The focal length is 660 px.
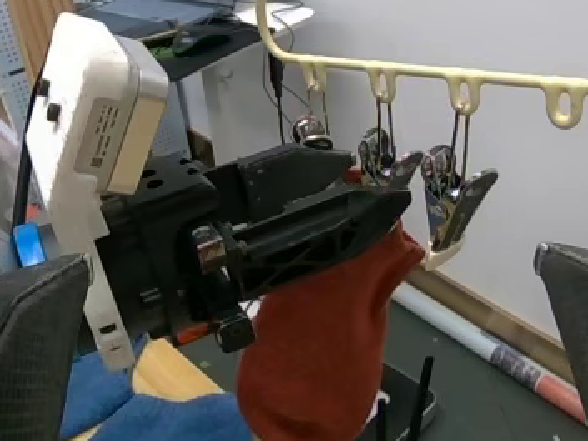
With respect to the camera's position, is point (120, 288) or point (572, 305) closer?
point (572, 305)

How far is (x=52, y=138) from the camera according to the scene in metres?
0.172

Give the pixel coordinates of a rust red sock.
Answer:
[320,336]

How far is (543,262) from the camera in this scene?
0.111 meters

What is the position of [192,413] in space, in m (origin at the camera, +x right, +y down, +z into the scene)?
(-0.069, 0.130, 0.441)

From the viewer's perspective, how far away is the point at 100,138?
165mm

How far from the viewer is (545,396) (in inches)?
49.10

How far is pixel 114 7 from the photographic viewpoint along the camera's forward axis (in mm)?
1417

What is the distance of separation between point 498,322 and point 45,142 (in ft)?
4.297

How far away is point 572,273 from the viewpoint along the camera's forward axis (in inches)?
3.96

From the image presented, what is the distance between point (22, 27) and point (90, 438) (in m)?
0.289

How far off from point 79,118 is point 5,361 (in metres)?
0.099

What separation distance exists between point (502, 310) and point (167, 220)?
1.284 metres

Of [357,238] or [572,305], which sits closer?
[572,305]

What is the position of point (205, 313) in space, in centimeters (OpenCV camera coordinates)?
(-2.8, 3.0, 20.9)

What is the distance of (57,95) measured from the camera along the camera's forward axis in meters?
0.169

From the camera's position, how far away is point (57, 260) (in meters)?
0.100
